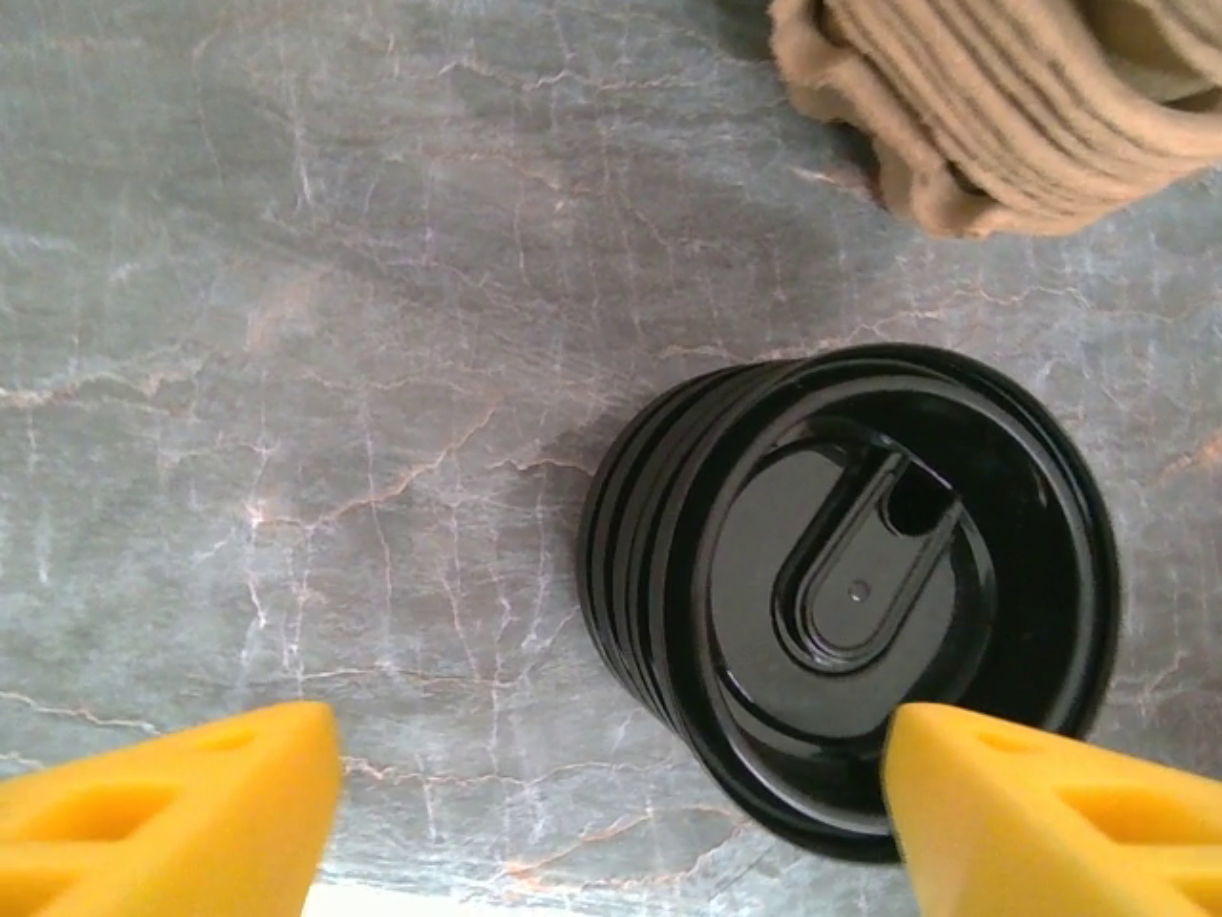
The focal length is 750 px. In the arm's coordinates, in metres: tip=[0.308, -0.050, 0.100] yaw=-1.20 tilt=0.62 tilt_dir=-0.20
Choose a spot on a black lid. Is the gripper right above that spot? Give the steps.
Black lid: pixel (842, 535)
Where the gripper would land: (476, 629)
Offset right in the image ≈ 0.059 m
Offset up in the image ≈ 0.023 m
Image right, in the arm's axes = (cos(yaw), sin(yaw)) = (cos(-1.20), sin(-1.20)) = (0.362, -0.932)
Image up, in the arm's axes = (-sin(yaw), cos(yaw)) = (0.932, 0.362)
Move = offset right × image right + offset up × image up = 0.059 × (0.362, -0.932) + 0.023 × (0.932, 0.362) = (0.043, -0.047) m
Target = tip + move = (0.308, -0.050) + (0.043, -0.047) = (0.351, -0.097) m
Length of the move = √(0.043² + (-0.047)²) = 0.064 m
Lined up (within 0.02 m)? 0.064 ≥ 0.02, so no
